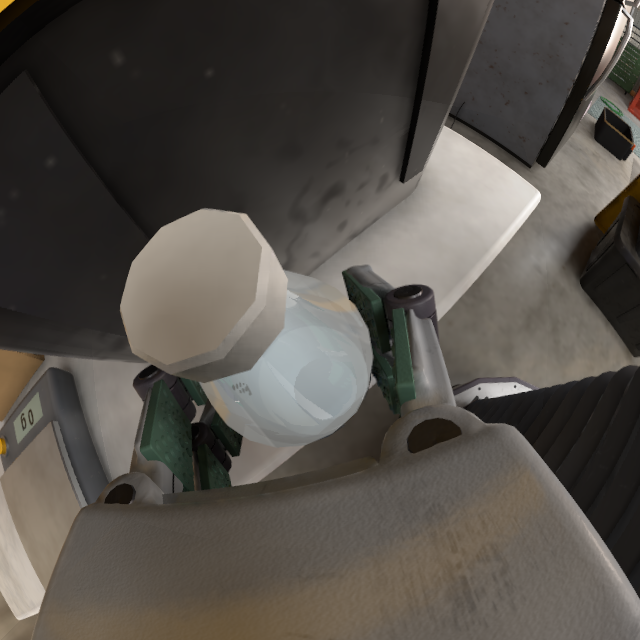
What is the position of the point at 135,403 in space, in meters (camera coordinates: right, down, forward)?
(-0.211, 0.095, 0.277)

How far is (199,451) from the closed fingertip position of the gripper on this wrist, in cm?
5.8

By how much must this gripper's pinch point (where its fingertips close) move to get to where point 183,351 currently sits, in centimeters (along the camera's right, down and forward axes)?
(-0.7, -1.0, -9.0)

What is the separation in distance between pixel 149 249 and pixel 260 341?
2.7 cm

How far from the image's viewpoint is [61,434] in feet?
0.723

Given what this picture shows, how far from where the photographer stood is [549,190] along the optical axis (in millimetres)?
1110

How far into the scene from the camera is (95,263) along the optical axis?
9.2cm

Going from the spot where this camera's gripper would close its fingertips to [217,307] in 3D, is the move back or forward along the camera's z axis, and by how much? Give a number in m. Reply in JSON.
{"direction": "back", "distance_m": 0.088}

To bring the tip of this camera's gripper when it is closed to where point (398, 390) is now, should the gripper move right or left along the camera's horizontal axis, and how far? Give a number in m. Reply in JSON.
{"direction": "right", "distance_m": 0.027}

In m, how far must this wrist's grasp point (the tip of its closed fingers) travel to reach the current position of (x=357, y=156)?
0.144

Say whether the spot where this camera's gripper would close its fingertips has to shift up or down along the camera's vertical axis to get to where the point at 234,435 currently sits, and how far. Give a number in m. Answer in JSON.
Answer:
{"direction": "down", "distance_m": 0.034}

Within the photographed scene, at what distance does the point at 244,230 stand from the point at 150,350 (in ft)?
0.078

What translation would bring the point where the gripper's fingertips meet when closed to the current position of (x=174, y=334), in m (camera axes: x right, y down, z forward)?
(-0.009, -0.012, -0.089)

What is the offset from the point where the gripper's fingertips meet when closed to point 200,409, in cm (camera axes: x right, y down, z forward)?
(-10.9, 7.6, 14.0)

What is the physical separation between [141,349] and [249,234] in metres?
0.025

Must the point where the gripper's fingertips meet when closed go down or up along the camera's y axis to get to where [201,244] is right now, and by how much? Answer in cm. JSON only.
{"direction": "up", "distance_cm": 2.7}

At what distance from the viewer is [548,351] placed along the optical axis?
880mm

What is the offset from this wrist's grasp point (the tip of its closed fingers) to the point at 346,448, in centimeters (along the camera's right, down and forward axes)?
(9.8, 40.1, 75.0)

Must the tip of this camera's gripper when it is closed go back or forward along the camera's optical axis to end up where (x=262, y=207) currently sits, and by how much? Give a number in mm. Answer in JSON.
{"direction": "forward", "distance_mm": 31}

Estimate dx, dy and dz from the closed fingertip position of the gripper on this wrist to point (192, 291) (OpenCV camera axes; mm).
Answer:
(-7, -19, -87)
